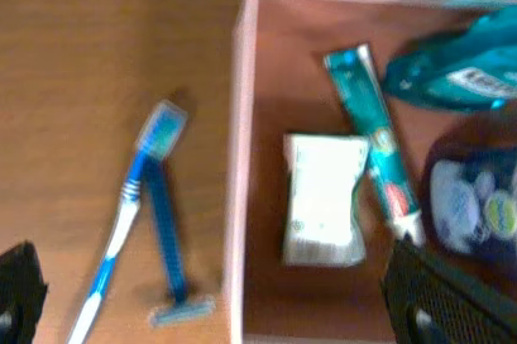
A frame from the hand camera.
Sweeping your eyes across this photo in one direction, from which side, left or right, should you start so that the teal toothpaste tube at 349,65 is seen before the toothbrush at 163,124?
Right.
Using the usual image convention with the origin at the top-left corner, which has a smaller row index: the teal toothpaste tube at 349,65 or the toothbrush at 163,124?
The teal toothpaste tube.
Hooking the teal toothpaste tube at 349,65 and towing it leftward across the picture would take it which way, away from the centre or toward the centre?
Toward the centre.
